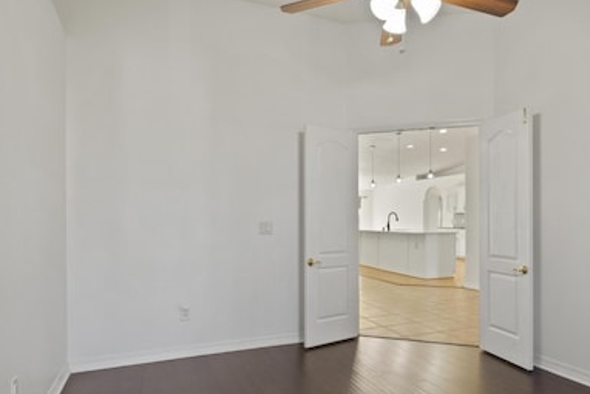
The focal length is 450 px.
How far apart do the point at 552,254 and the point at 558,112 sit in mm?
1212

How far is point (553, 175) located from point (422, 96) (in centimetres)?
154

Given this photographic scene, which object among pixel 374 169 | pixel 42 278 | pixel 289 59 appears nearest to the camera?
pixel 42 278

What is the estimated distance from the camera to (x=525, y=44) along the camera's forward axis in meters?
3.91

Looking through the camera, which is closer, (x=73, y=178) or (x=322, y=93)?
(x=73, y=178)

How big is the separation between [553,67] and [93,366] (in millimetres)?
4591

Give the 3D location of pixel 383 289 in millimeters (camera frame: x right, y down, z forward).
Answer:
(1618, 1660, 7936)

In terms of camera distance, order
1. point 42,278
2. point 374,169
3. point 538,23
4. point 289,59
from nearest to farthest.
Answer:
point 42,278, point 538,23, point 289,59, point 374,169

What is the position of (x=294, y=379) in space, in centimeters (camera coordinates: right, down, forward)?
(1, 145, 360)

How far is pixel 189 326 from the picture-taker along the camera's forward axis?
4243mm

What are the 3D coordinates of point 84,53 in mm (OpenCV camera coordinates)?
(-1703, -1180, 4031)

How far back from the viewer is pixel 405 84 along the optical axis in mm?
4670

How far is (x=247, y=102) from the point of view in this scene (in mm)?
4548

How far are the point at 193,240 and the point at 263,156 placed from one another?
3.43ft

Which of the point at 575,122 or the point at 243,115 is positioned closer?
the point at 575,122

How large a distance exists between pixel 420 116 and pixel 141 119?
2.65m

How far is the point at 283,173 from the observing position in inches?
184

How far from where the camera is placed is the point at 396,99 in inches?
185

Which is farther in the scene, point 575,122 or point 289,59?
point 289,59

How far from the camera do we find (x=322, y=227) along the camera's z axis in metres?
4.55

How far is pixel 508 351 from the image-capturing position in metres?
3.79

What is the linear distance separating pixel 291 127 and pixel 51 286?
251cm

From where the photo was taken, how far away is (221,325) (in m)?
4.35
